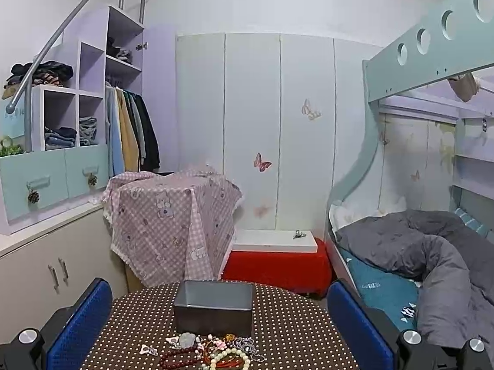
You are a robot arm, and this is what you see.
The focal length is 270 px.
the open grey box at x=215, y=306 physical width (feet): 0.5
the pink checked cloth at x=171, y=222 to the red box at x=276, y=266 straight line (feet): 2.5
